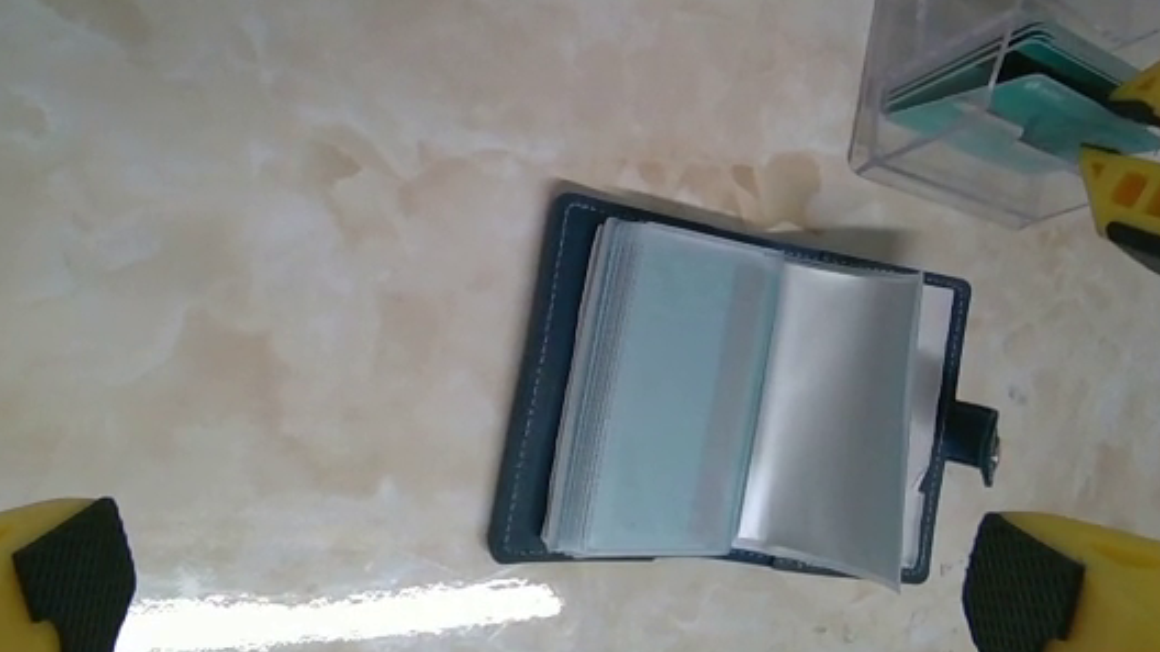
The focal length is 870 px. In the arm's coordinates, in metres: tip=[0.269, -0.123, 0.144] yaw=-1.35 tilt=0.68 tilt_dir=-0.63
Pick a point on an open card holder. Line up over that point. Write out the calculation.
Open card holder: pixel (732, 391)
Spot straight below the gripper: (260, 361)
Offset right in the picture ~ 0.136 m
Offset up in the picture ~ -0.018 m
Picture right, in the arm's axes = (cos(yaw), sin(yaw)) = (cos(-1.35), sin(-1.35)) = (0.219, -0.976)
Picture up, in the arm's axes = (-sin(yaw), cos(yaw)) = (0.976, 0.219)
Move = offset right * picture right + offset up * picture up = 0.136 * (0.219, -0.976) + (-0.018) * (0.976, 0.219) = (0.012, -0.137) m
New position = tip + move = (0.269, -0.123) + (0.012, -0.137) = (0.281, -0.260) m
Length of the move = sqrt(0.012**2 + (-0.137)**2) = 0.138 m
Lined up to begin with (within 0.02 m)? 0.138 >= 0.02, so no
